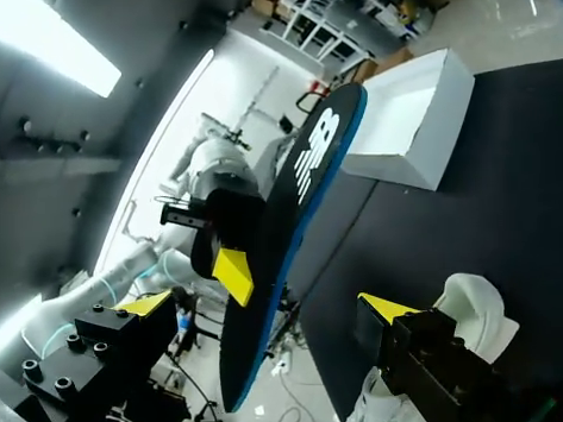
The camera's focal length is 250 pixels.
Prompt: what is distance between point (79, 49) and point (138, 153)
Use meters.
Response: approx. 3.31 m

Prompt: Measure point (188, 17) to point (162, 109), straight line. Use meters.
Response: approx. 2.07 m

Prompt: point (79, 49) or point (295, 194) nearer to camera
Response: point (295, 194)

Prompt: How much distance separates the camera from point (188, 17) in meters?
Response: approx. 3.67 m

